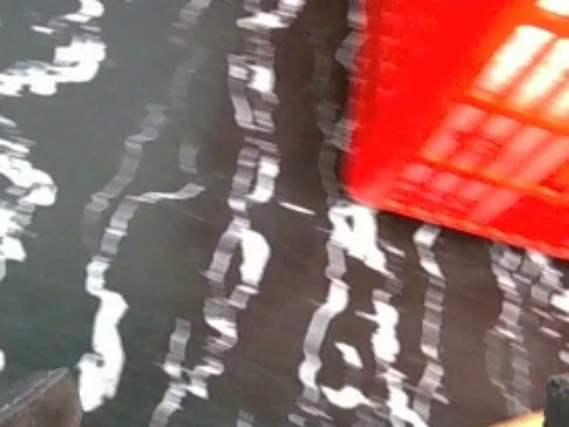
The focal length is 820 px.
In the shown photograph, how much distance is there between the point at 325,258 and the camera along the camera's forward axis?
0.392m

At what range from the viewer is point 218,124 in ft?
1.338

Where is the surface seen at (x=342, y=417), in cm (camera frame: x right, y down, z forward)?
(2.6, 9.1, 35.6)

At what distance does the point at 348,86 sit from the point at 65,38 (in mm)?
146

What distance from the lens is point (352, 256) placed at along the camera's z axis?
39.7 cm

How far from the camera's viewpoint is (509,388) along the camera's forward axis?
0.390 meters

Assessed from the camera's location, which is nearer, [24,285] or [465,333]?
[24,285]

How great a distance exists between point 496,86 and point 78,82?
19.9 cm

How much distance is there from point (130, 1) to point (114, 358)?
0.189 m

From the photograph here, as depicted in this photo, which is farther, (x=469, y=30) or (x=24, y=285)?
(x=24, y=285)

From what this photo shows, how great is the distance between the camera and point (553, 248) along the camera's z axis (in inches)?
16.33

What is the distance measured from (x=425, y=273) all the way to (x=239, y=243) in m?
0.096

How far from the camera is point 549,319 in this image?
417 mm

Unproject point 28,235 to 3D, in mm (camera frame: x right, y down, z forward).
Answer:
(-109, 10, 351)

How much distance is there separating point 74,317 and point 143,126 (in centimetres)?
10.1

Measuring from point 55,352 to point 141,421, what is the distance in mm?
45

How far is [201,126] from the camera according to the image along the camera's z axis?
0.404m

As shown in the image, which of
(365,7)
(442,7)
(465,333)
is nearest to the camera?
(442,7)

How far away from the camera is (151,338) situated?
1.139 feet

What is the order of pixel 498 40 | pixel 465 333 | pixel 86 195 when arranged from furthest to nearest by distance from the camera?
1. pixel 465 333
2. pixel 86 195
3. pixel 498 40

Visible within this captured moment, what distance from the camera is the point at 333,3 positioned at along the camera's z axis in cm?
47.0

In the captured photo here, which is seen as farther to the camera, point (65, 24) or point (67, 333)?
point (65, 24)

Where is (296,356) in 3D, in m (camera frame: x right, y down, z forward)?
(0.005, 0.065, 0.363)
